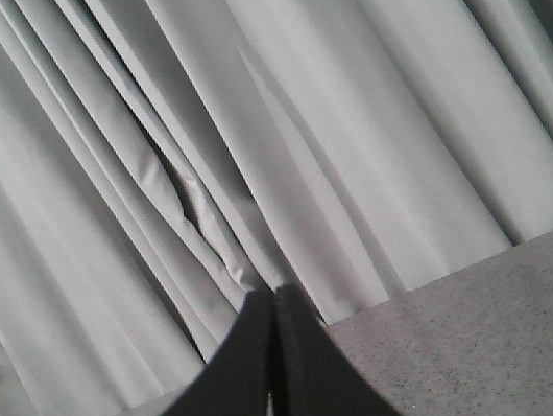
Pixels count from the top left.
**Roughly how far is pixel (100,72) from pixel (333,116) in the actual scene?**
35.6 centimetres.

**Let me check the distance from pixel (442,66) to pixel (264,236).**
34.7 centimetres.

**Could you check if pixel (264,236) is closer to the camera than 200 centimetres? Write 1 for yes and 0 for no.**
1

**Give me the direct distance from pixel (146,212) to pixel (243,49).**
29.2 centimetres.

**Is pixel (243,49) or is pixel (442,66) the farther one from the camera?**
Pixel (243,49).

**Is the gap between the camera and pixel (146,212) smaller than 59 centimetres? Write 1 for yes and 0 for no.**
0

